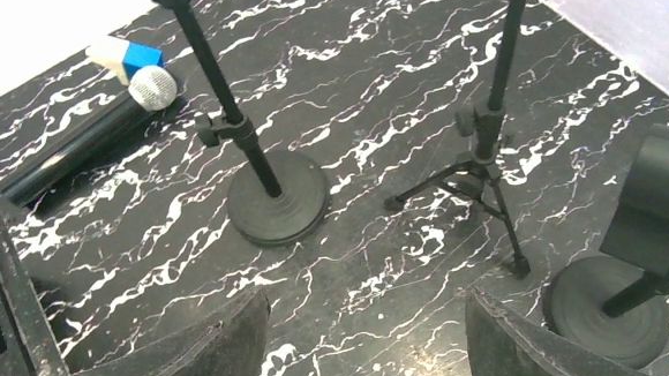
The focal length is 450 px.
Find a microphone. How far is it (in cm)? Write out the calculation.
Position in the image: (152, 90)
Opposite edges: (11, 201), (170, 75)
Apparent span = sqrt((170 - 11)^2 + (201 - 75)^2) = 203 px
Real span: about 23.4 cm
Distance = focal length * real span / apparent span = 450 * 23.4 / 203 = 51.9 cm
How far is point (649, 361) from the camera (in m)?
0.400
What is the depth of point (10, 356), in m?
0.473
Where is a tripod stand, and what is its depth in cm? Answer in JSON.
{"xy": [480, 119], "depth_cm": 33.4}
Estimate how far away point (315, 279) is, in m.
0.469
